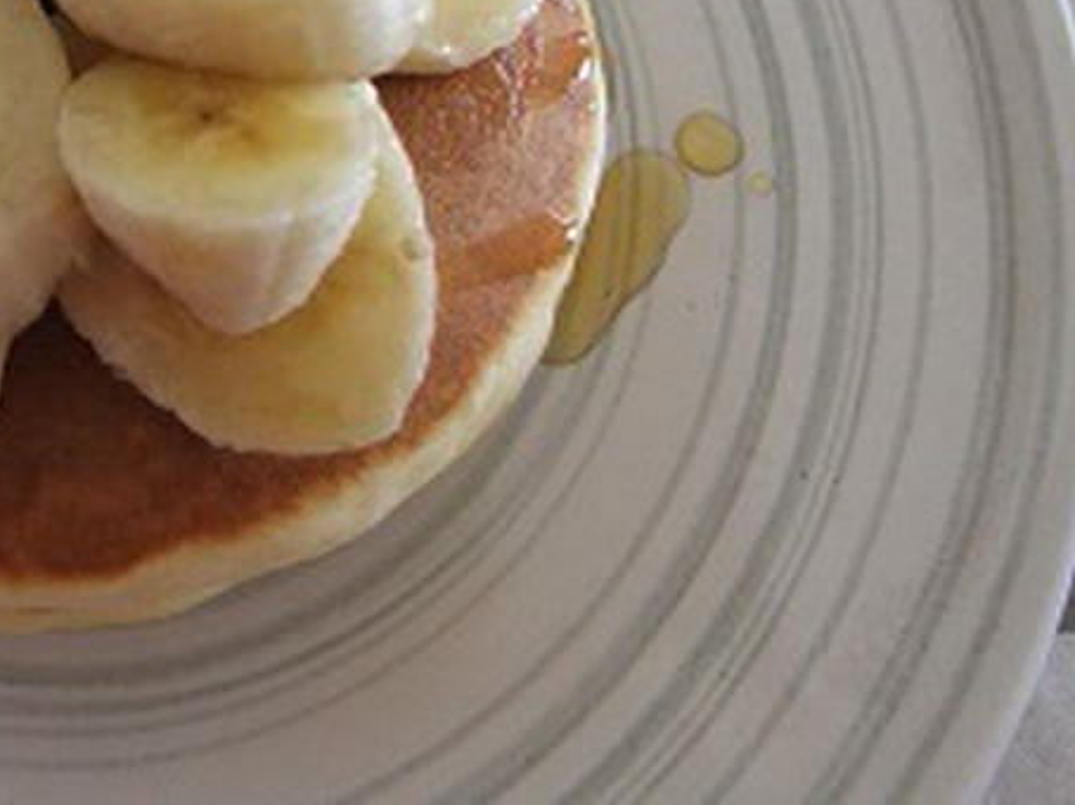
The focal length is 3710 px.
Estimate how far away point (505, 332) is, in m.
0.367
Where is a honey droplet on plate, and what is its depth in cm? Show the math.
Pixel: (619, 247)
Edges: (562, 361), (666, 155)
Size in the image = sqrt((666 - 562)^2 + (361 - 155)^2) = 231 px
Real size ≈ 2.5 cm
Distance = focal length * real size / size in the image = 3710 * 2.5 / 231 = 40.2 cm
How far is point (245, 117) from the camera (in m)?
0.343
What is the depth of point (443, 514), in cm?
38.1
